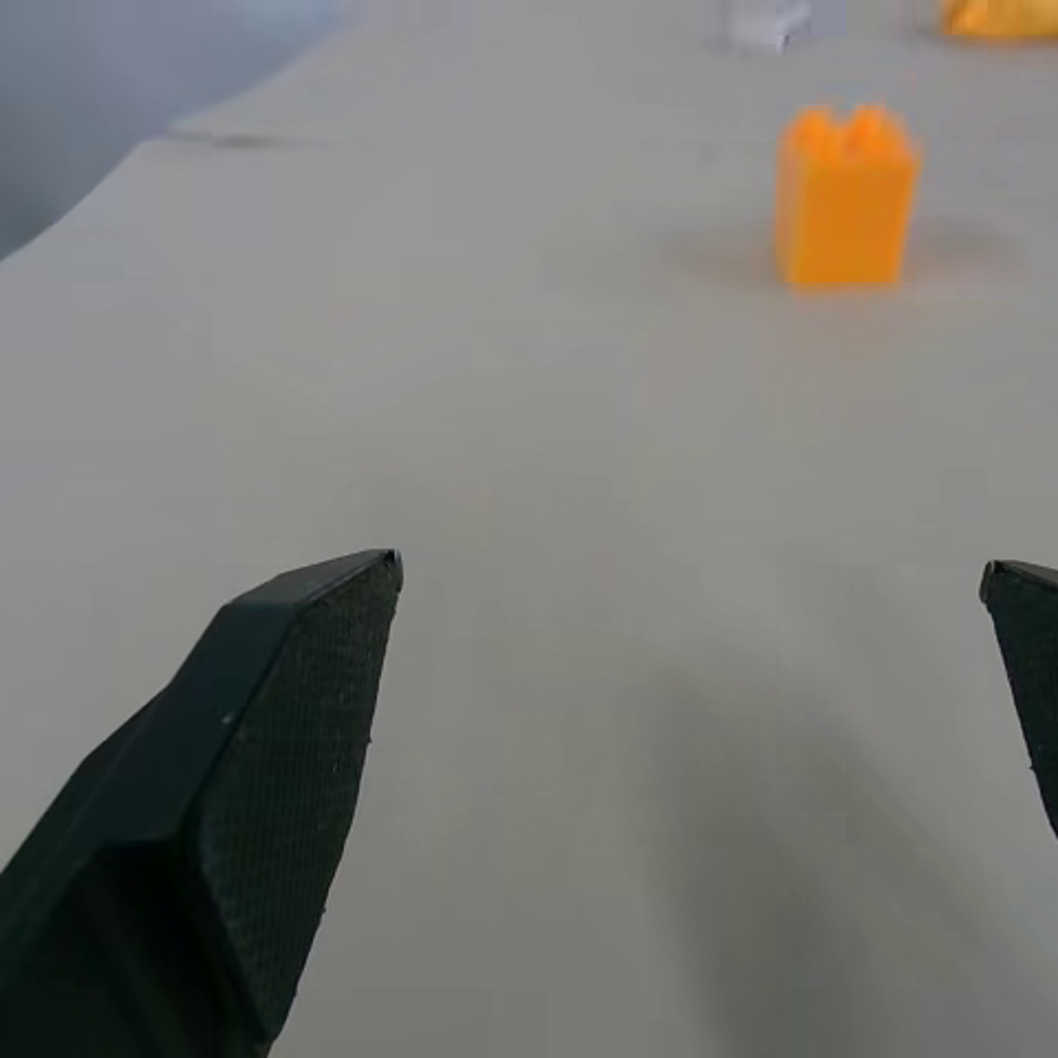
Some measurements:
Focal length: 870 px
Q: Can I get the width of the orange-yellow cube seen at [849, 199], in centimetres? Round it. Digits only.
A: 4
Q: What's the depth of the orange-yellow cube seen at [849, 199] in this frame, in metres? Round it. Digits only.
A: 0.24
